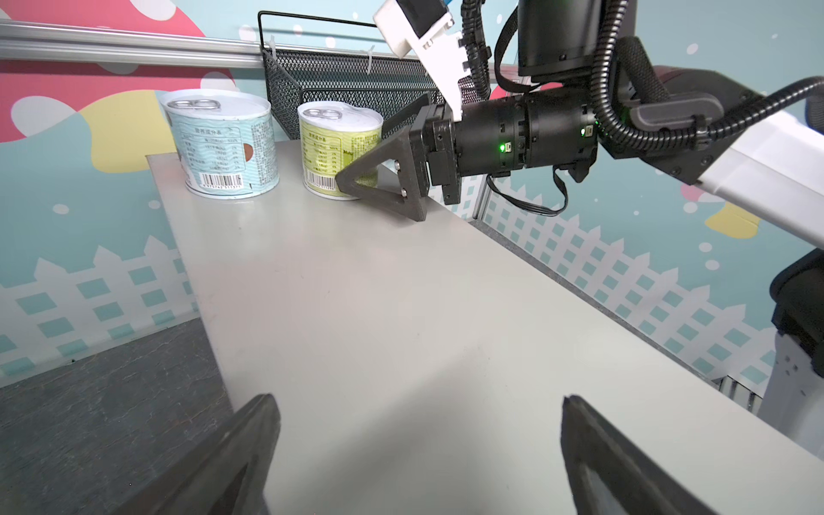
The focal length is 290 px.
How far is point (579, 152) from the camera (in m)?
0.219
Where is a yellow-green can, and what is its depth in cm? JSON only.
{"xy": [339, 127], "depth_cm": 23.4}
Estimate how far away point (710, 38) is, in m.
0.529
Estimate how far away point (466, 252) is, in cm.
23.4
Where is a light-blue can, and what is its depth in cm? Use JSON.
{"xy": [221, 122], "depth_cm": 21.0}
